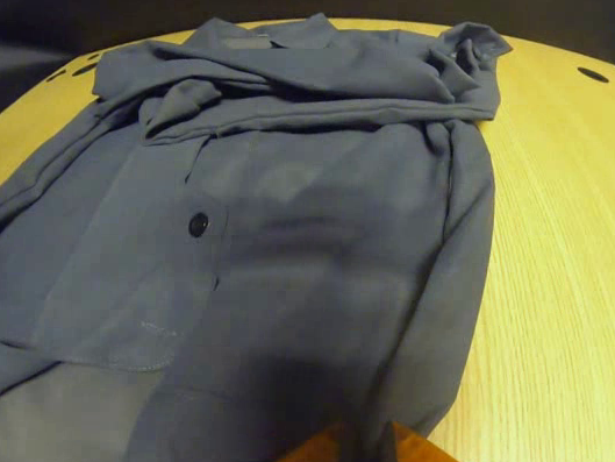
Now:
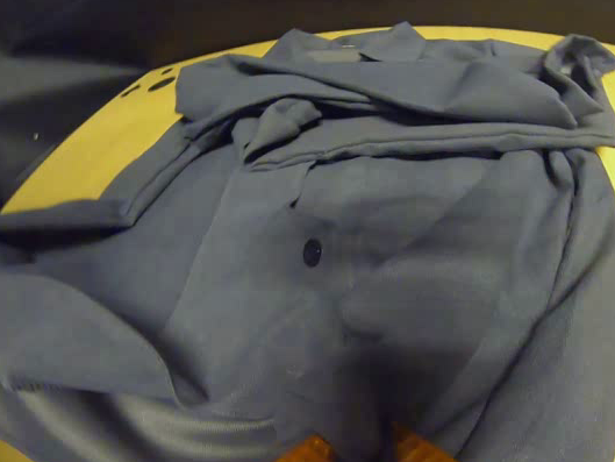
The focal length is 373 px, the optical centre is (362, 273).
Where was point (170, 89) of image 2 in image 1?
[91, 73]
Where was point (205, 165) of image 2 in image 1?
[111, 141]
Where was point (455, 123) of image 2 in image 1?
[339, 99]
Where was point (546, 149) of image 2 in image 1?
[423, 121]
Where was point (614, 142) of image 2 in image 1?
[489, 115]
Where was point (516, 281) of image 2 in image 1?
[373, 231]
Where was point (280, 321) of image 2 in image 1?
[159, 268]
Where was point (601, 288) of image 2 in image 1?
[458, 238]
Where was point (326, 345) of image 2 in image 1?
[195, 285]
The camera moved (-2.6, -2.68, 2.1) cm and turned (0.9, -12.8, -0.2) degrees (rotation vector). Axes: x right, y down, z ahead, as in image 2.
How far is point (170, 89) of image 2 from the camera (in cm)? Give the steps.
Same point in image 1: (91, 73)
Lens distortion: too large to triangulate
Depth by eye ≈ 45.6 cm
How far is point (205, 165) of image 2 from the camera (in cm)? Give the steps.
Same point in image 1: (111, 141)
Lens distortion: too large to triangulate
Depth by eye ≈ 27.2 cm
